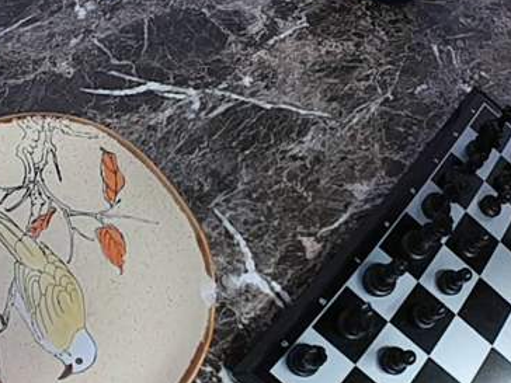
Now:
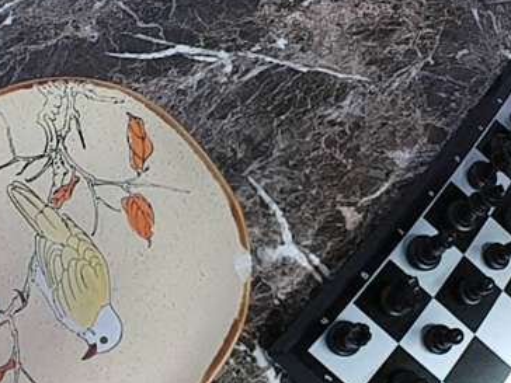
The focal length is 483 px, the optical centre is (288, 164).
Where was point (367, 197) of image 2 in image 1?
[326, 227]
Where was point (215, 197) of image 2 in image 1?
[182, 228]
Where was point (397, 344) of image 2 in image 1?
[354, 365]
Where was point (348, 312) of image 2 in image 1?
[307, 335]
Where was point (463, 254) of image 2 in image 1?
[418, 281]
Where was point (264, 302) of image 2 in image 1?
[229, 326]
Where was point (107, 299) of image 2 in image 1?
[82, 323]
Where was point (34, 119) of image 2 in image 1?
[13, 152]
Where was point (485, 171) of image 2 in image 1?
[438, 203]
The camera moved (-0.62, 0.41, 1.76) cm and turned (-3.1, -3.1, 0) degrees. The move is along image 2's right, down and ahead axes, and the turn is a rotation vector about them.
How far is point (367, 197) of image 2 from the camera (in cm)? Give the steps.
Match in image 1: (326, 227)
Lens distortion: small
With the camera's turn undone = (326, 227) rotated by (3.1, 3.1, 0) degrees = (352, 201)
Disparity in x = 352 - 367 = -15 px
Pixels from centre = 352 - 288 = 64 px
Depth = (focal length * move right - pixels from centre * move ahead) / disparity = (483 * (-0.62) - 64 * 1.76) / (-15) = (-299.46 - 112.64) / (-15) = -412.1 / (-15) = 27.5 cm
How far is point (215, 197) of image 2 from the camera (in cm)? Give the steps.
Match in image 1: (182, 228)
Lens distortion: small
With the camera's turn undone = (182, 228) rotated by (3.1, 3.1, 0) degrees = (210, 201)
Disparity in x = 210 - 215 = -5 px, too small to triangulate
Depth ≈ 23.6 cm
